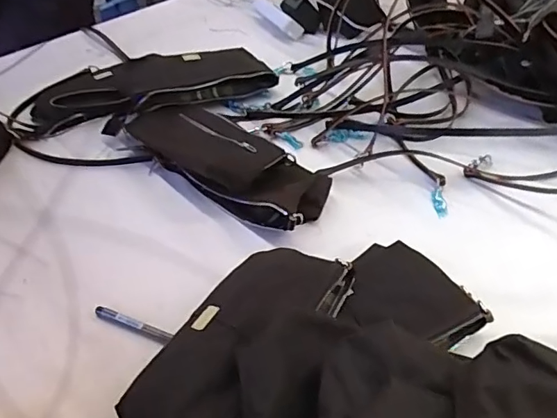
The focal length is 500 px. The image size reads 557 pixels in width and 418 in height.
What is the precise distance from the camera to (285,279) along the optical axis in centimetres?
46.8

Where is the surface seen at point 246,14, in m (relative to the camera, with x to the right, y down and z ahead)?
(-0.063, -0.379, 0.976)

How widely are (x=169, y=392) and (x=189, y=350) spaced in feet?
0.133

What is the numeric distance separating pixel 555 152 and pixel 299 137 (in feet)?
1.238

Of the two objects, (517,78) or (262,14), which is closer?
(517,78)

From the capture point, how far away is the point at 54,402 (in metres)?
0.450

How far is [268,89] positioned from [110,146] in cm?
26.0

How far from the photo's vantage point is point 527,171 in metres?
0.712

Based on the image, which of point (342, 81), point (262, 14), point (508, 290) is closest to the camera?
point (508, 290)

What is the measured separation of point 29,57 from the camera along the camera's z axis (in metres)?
0.897

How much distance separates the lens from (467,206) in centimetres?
65.9

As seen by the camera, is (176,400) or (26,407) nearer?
(176,400)

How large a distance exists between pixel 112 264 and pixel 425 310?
345 millimetres

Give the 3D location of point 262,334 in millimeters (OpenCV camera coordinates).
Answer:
(-13, 103, 413)

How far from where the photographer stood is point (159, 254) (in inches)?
23.05

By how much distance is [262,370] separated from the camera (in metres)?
0.389

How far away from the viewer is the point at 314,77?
0.768m

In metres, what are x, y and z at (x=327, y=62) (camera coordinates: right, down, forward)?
(0.078, -0.235, 0.800)

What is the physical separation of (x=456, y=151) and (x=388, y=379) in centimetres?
47.0

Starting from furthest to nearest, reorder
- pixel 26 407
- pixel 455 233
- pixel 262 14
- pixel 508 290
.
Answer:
pixel 262 14, pixel 455 233, pixel 508 290, pixel 26 407

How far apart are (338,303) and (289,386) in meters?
0.123

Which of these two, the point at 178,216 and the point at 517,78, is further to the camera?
the point at 517,78

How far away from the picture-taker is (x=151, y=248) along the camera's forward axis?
1.946ft
